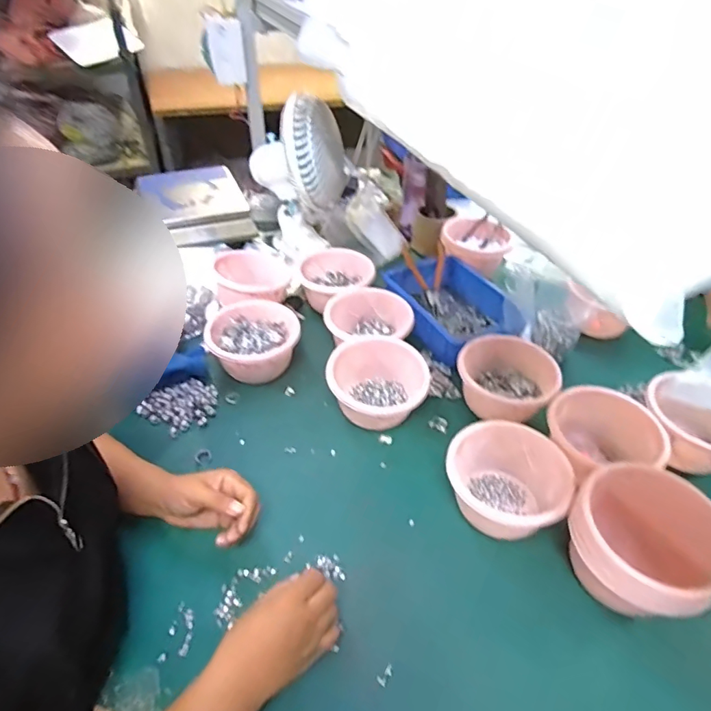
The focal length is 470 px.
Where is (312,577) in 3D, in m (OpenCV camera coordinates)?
(-0.044, 0.225, 0.475)

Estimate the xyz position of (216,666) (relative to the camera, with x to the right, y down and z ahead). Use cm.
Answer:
(-12.3, 27.6, 41.5)

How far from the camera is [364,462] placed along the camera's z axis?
26.83 inches

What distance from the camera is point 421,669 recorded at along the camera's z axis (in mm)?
489

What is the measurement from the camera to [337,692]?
0.47 m

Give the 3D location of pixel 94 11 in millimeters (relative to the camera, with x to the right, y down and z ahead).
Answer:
(-1027, -1354, 1846)

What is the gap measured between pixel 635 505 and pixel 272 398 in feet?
1.72

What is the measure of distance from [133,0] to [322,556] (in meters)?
2.46

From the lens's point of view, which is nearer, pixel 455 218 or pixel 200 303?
pixel 200 303

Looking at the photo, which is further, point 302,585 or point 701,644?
point 701,644

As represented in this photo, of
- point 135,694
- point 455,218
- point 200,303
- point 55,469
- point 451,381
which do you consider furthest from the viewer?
point 455,218

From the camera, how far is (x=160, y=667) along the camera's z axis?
1.603ft

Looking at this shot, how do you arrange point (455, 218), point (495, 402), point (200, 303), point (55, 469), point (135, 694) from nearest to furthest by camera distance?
point (55, 469)
point (135, 694)
point (495, 402)
point (200, 303)
point (455, 218)

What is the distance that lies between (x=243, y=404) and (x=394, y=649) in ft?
1.35

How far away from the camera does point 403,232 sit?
3.811 ft

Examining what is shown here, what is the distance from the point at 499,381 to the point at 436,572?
1.079ft

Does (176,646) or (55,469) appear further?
(176,646)

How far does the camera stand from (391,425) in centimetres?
71.3

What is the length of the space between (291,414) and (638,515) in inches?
19.23

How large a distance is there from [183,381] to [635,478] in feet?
2.16

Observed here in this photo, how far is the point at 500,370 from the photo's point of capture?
78.2cm

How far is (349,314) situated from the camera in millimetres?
864

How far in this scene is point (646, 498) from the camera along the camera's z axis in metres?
0.56
